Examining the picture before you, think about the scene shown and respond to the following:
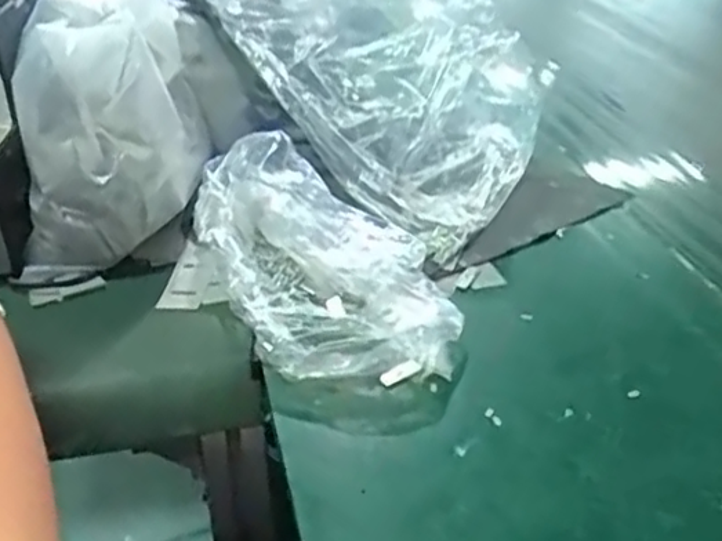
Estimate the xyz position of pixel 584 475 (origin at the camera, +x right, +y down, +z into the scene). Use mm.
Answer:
(105, 96, 383)

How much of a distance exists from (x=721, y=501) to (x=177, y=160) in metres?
0.37

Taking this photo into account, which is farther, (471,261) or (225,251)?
(471,261)

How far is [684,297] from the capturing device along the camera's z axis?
50.7cm

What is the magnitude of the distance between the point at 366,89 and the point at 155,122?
0.19 meters

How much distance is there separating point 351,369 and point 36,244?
0.21m

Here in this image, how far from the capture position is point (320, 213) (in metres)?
0.49

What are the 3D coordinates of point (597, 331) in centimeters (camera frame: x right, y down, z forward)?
(13.7, 3.6, 47.5)

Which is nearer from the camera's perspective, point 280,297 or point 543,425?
point 543,425

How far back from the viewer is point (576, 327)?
475 mm

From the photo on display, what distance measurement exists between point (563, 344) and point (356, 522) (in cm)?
17.0

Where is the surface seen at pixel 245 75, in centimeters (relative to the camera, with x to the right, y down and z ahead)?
(-8.9, -15.0, 61.4)

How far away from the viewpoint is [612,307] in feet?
1.64

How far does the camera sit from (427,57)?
0.65 m

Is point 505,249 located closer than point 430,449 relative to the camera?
No

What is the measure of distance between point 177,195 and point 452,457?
0.25 meters

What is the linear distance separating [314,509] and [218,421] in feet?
0.25

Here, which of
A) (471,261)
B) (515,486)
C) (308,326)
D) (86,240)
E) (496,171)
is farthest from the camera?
(496,171)

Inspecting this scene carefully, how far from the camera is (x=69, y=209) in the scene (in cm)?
47.1

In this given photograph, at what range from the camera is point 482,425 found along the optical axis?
0.41 m

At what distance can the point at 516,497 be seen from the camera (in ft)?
1.22

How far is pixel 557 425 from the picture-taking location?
1.336 feet

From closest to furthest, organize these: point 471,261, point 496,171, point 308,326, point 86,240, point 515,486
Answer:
point 515,486
point 308,326
point 86,240
point 471,261
point 496,171
